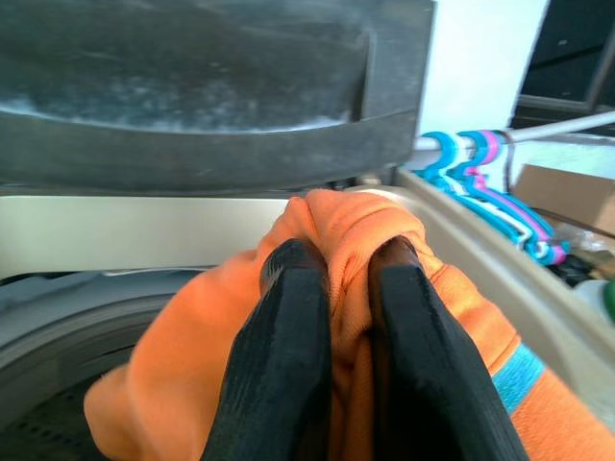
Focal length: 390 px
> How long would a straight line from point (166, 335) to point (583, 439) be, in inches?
4 inches
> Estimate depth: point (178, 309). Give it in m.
0.11 metres
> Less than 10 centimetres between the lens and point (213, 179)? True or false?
false
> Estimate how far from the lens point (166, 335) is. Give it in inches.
4 inches
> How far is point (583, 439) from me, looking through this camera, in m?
0.08 metres
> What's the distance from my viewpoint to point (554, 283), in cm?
20 centimetres
